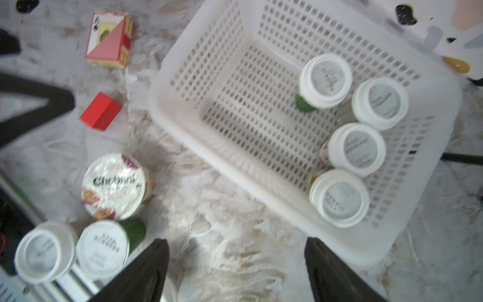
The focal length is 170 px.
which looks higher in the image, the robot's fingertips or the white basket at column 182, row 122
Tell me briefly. In the image, the white basket at column 182, row 122 appears higher than the robot's fingertips.
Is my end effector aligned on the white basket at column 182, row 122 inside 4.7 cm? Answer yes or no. No.
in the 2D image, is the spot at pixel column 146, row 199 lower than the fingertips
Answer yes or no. No.
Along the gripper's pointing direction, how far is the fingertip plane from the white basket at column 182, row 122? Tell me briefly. 15.4 cm along the approach axis.
